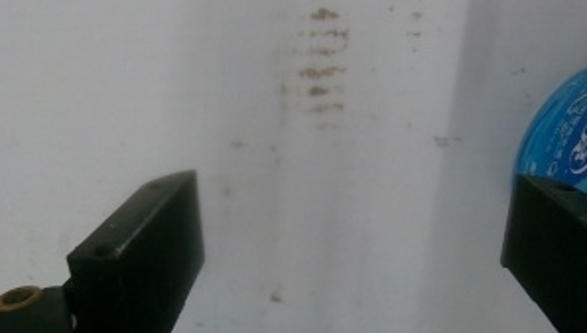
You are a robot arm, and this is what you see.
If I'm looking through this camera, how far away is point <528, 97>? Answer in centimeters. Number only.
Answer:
24.2
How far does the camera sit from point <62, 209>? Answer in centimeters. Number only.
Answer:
30.0
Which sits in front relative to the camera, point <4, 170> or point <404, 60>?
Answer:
point <404, 60>
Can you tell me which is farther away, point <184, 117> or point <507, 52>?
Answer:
point <184, 117>
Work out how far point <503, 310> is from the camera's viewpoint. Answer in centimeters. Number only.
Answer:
25.2
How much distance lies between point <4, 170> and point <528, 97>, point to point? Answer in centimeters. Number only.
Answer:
34.6
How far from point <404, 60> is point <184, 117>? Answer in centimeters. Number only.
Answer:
14.2
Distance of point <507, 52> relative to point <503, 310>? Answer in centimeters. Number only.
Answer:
15.4
